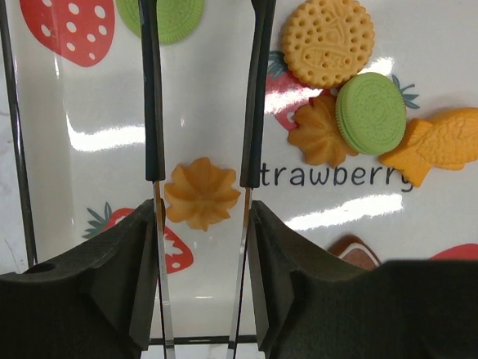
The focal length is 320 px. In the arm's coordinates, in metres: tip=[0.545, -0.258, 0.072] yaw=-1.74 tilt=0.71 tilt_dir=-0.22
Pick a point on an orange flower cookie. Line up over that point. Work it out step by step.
Orange flower cookie: pixel (201, 195)
Going straight down, the gripper lands at: (204, 189)
Error right in the image ≈ -0.001 m
Error up in the image ≈ -0.003 m
Image right, in the arm's axes = (cos(yaw), sin(yaw)) = (cos(-1.74), sin(-1.74)) = (-0.168, -0.986)
Image up, in the arm's axes = (-sin(yaw), cos(yaw)) = (0.986, -0.168)
Move = error right × image right + error up × image up = -0.001 × (-0.168, -0.986) + (-0.003) × (0.986, -0.168) = (-0.003, 0.001) m
New position = tip + move = (0.545, -0.258) + (-0.003, 0.001) = (0.542, -0.257) m
Length of the move = √((-0.003)² + 0.001²) = 0.003 m
Lined up before moving (within 0.02 m)? 0.003 < 0.02, so yes
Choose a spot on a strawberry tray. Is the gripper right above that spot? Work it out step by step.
Strawberry tray: pixel (75, 85)
Going straight down, the gripper lands at: (204, 189)
Error right in the image ≈ -0.070 m
Error up in the image ≈ 0.058 m
Image right, in the arm's axes = (cos(yaw), sin(yaw)) = (cos(-1.74), sin(-1.74)) = (-0.168, -0.986)
Image up, in the arm's axes = (-sin(yaw), cos(yaw)) = (0.986, -0.168)
Move = error right × image right + error up × image up = -0.070 × (-0.168, -0.986) + 0.058 × (0.986, -0.168) = (0.069, 0.059) m
New position = tip + move = (0.545, -0.258) + (0.069, 0.059) = (0.614, -0.199) m
Length of the move = √(0.069² + 0.059²) = 0.091 m
Lined up (within 0.02 m)? 0.091 ≥ 0.02, so no
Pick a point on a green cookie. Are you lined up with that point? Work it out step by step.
Green cookie: pixel (372, 119)
Going straight down, the gripper lands at: (204, 189)
Error right in the image ≈ 0.087 m
Error up in the image ≈ 0.040 m
Image right, in the arm's axes = (cos(yaw), sin(yaw)) = (cos(-1.74), sin(-1.74)) = (-0.168, -0.986)
Image up, in the arm's axes = (-sin(yaw), cos(yaw)) = (0.986, -0.168)
Move = error right × image right + error up × image up = 0.087 × (-0.168, -0.986) + 0.040 × (0.986, -0.168) = (0.025, -0.093) m
New position = tip + move = (0.545, -0.258) + (0.025, -0.093) = (0.570, -0.351) m
Length of the move = √(0.025² + (-0.093)²) = 0.096 m
Lined up (within 0.02 m)? 0.096 ≥ 0.02, so no
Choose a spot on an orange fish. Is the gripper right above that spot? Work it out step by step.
Orange fish: pixel (442, 141)
Going straight down, the gripper lands at: (204, 189)
Error right in the image ≈ 0.130 m
Error up in the image ≈ 0.028 m
Image right, in the arm's axes = (cos(yaw), sin(yaw)) = (cos(-1.74), sin(-1.74)) = (-0.168, -0.986)
Image up, in the arm's axes = (-sin(yaw), cos(yaw)) = (0.986, -0.168)
Move = error right × image right + error up × image up = 0.130 × (-0.168, -0.986) + 0.028 × (0.986, -0.168) = (0.006, -0.133) m
New position = tip + move = (0.545, -0.258) + (0.006, -0.133) = (0.551, -0.391) m
Length of the move = √(0.006² + (-0.133)²) = 0.133 m
Lined up (within 0.02 m)? 0.133 ≥ 0.02, so no
